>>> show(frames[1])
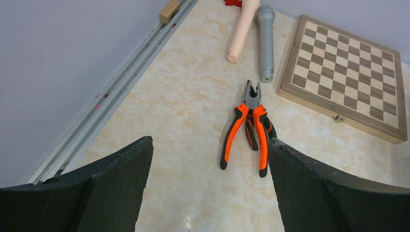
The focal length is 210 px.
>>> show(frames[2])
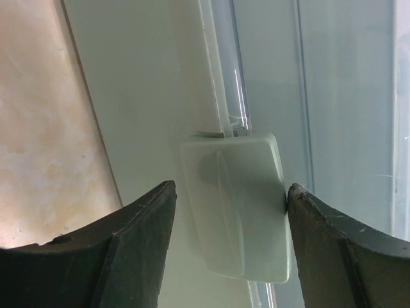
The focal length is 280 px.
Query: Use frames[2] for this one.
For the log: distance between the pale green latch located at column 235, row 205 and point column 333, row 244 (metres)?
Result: 0.077 metres
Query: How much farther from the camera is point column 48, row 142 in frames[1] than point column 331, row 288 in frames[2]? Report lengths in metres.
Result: 0.299 metres
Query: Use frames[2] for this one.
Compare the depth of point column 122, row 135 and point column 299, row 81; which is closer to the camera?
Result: point column 299, row 81
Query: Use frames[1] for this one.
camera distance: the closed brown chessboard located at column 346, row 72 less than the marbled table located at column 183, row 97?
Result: no
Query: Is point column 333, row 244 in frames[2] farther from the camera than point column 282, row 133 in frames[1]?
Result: no
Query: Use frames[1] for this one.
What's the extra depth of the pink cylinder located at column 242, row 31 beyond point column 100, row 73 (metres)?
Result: 0.073 metres
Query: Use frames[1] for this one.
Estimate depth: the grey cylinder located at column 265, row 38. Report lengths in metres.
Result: 0.512 metres
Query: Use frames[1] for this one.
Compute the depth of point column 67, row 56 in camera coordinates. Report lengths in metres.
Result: 0.343 metres
